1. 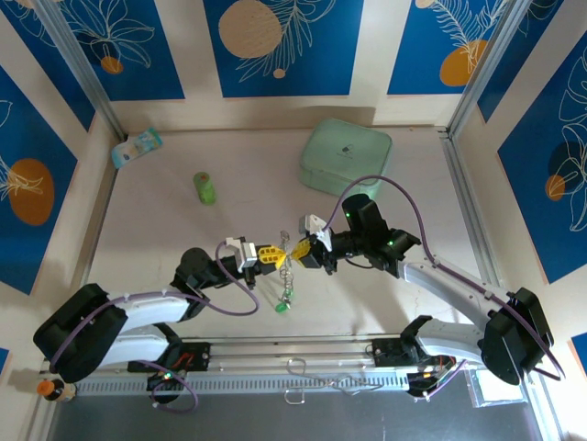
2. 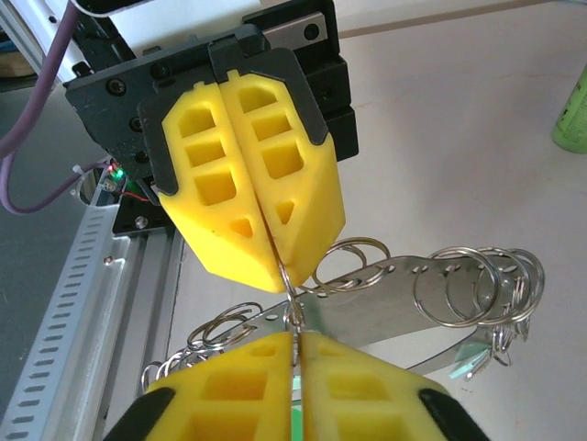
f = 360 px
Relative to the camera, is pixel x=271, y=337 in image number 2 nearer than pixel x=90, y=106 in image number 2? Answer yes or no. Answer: yes
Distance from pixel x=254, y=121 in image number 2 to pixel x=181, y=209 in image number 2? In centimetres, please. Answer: Going straight from pixel x=181, y=209 in image number 2 to pixel x=254, y=121 in image number 2 covers 3.3 centimetres.
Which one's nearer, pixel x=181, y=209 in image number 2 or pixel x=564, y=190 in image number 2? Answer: Looking at pixel x=181, y=209 in image number 2 and pixel x=564, y=190 in image number 2, the camera sits closer to pixel x=181, y=209 in image number 2.
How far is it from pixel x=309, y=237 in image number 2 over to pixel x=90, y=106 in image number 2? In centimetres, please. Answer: Measured point to point, pixel x=309, y=237 in image number 2 and pixel x=90, y=106 in image number 2 are 9.1 centimetres apart.
